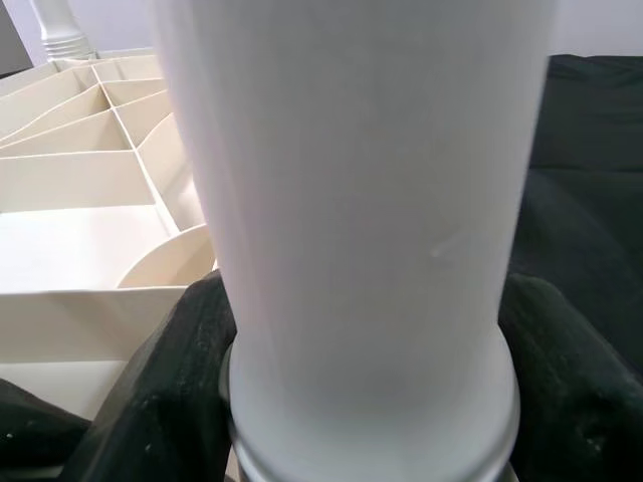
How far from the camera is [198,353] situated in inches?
2.37

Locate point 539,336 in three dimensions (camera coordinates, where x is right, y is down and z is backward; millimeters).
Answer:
(33, 15, -61)

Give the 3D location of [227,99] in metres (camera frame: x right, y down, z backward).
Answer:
(-0.012, -0.017, -0.051)

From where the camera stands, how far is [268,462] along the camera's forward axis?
5.8cm

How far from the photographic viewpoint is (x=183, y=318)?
0.066m

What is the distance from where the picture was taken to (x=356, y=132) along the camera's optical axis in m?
0.050

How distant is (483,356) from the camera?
0.060m

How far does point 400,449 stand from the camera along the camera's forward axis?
5.6 cm

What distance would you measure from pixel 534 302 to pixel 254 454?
4.9 cm

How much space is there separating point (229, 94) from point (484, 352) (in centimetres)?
5.0

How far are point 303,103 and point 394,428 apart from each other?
45mm

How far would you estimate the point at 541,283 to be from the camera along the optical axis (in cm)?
7.0

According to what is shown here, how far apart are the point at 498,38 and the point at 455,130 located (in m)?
0.011

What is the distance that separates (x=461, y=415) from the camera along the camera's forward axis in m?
0.058

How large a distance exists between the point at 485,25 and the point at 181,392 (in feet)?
0.196

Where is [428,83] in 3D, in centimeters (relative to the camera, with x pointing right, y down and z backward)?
(1.3, -1.8, -4.9)

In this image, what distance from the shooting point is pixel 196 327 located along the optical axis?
64 millimetres
